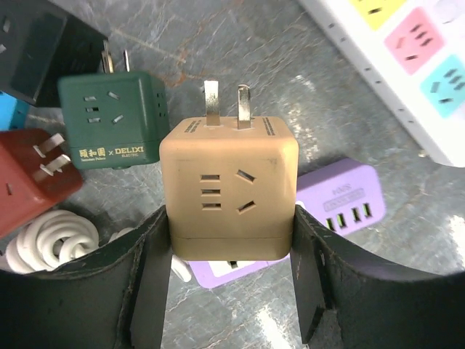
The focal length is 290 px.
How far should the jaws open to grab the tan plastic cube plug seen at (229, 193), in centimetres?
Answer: About 5.4 centimetres.
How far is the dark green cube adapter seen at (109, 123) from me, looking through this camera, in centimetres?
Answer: About 17.2 centimetres.
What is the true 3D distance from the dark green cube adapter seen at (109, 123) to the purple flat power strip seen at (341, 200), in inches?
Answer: About 6.8 inches.
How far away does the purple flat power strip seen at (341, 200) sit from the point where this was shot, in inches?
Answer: About 8.6 inches.
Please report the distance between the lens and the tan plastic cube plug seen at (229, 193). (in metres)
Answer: About 0.115 metres.
